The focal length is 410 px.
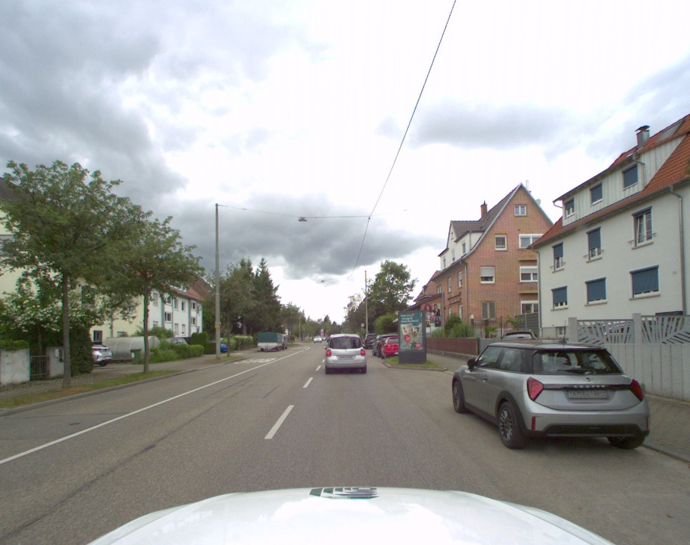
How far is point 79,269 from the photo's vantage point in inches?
456

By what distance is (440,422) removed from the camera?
674 centimetres

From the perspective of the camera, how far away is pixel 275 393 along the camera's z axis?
405 inches

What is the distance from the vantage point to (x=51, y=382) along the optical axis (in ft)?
45.8

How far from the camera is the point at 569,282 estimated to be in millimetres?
26137

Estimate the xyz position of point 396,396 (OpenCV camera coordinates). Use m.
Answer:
(1.25, 2.98, 9.65)

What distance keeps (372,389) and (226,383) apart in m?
5.16

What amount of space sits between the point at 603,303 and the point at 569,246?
4772mm

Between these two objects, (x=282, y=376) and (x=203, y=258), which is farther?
(x=203, y=258)

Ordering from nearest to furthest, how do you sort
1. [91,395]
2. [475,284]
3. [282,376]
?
1. [91,395]
2. [282,376]
3. [475,284]

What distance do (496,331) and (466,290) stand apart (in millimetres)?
7778

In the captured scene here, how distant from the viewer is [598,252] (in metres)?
23.9

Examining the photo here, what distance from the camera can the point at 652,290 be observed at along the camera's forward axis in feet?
65.2

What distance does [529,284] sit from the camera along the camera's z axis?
36.5 meters

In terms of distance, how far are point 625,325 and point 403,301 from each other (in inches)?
1992

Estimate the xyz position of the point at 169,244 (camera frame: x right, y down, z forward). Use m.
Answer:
(-7.03, -1.02, 16.65)

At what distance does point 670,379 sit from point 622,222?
1665cm

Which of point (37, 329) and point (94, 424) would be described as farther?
point (37, 329)

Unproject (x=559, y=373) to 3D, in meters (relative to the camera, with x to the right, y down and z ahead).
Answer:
(2.74, 1.28, 5.14)

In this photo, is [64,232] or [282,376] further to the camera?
[282,376]

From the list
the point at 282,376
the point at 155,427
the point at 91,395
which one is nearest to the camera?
the point at 155,427

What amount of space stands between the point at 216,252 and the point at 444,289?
1024 inches

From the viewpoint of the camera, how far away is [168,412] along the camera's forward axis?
26.1 feet
